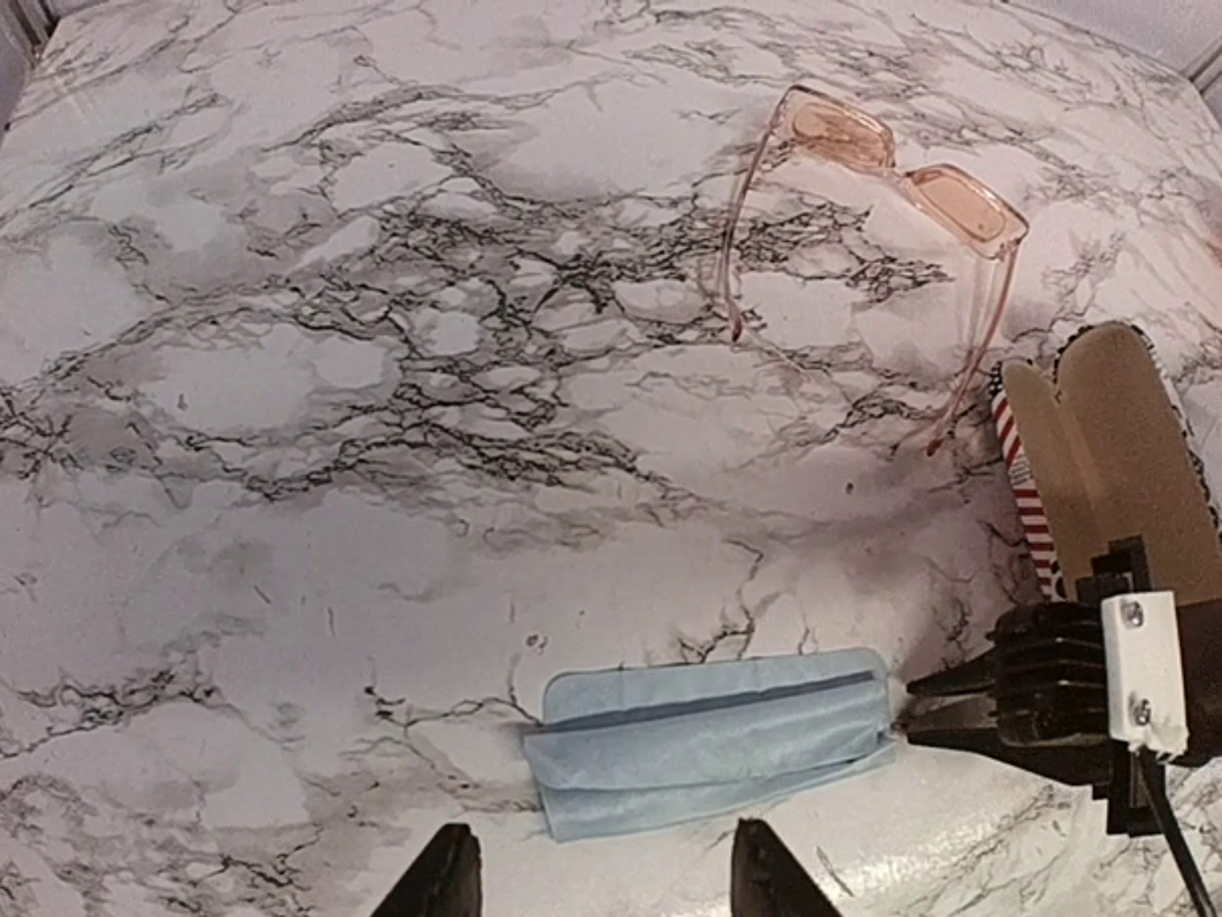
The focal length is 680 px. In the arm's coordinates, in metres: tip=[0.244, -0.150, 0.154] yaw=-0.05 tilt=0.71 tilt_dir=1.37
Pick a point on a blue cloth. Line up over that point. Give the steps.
Blue cloth: at (655, 746)
Going straight down, the gripper lands at: (554, 754)
Offset right in the picture ~ 0.036 m
Offset up in the picture ~ 0.003 m
Picture right, in the arm's axes = (cos(yaw), sin(yaw)) = (cos(-0.05), sin(-0.05)) = (0.999, -0.050)
Picture up, in the arm's axes = (-sin(yaw), cos(yaw)) = (0.050, 0.999)
Move = offset right * picture right + offset up * picture up = 0.036 * (0.999, -0.050) + 0.003 * (0.050, 0.999) = (0.036, 0.001) m
Target = tip + move = (0.244, -0.150) + (0.036, 0.001) = (0.280, -0.149) m
Distance to move = sqrt(0.036**2 + 0.001**2) = 0.036 m
Lined up before the move (within 0.02 m)? 0.036 >= 0.02, so no
